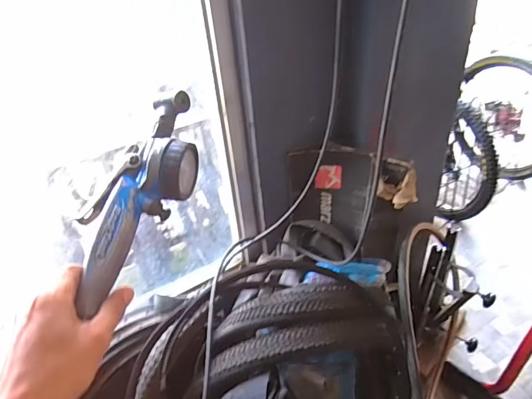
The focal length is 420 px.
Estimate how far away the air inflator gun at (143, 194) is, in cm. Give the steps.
Endpoints: (181, 90), (82, 319)
True size ≈ 24.9 cm
Apparent size = √((181 - 82)² + (319 - 90)²) = 249 px
Depth = focal length · true size / apparent size = 420 · 24.9 / 249 = 42.0 cm
